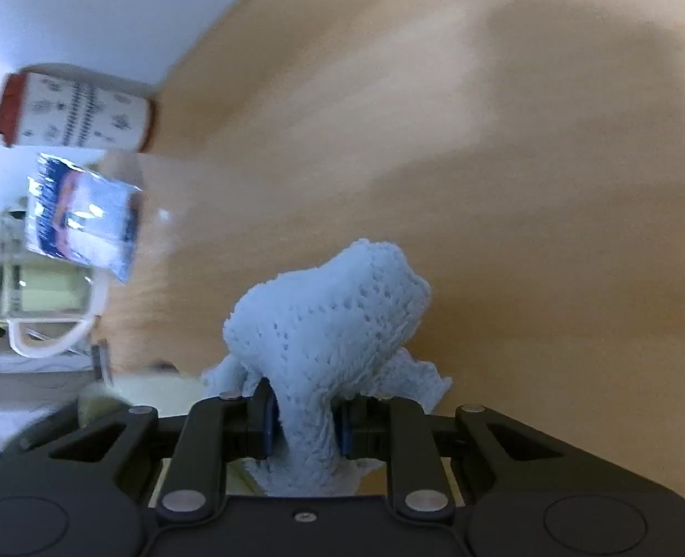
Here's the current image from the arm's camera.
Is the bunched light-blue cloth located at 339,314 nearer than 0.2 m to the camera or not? yes
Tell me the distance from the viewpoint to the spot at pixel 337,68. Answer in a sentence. The spot at pixel 337,68 sits 0.21 m from the camera.
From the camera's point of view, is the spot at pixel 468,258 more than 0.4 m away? no
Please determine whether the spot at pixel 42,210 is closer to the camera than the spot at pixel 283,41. no
